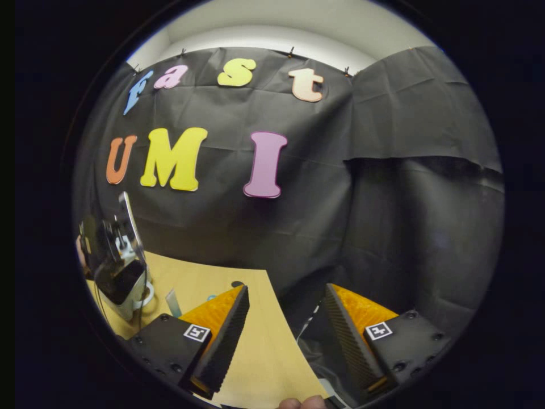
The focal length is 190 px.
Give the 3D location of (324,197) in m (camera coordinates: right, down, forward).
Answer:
(0.249, -0.036, 0.839)

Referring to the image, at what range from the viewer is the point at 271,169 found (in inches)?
29.94

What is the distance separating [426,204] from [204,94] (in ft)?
3.808

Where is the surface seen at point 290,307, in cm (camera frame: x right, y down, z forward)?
(9.0, 65.8, 85.7)

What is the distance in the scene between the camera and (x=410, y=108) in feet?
1.823

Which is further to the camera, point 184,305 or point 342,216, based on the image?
point 342,216

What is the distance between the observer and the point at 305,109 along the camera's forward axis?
2.665ft

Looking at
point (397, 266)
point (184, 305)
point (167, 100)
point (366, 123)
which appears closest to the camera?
point (184, 305)

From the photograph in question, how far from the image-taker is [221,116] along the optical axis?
731mm

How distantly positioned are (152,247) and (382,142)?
1257mm

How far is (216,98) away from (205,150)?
33.2 centimetres

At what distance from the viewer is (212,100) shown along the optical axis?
72.0 cm

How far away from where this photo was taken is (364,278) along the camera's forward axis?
691 millimetres

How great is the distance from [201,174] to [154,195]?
251mm

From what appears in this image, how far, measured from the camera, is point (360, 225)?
781 mm

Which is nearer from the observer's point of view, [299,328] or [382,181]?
[382,181]

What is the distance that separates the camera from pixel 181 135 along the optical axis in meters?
0.703

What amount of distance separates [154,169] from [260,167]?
0.502 metres

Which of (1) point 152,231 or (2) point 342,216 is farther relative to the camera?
(2) point 342,216

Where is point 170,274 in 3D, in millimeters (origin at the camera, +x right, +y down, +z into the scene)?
(-420, 310, 587)

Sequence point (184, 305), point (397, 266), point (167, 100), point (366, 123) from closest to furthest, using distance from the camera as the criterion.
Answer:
point (184, 305)
point (397, 266)
point (167, 100)
point (366, 123)

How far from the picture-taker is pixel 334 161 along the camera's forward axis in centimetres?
85.7

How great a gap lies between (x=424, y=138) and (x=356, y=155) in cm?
40.3
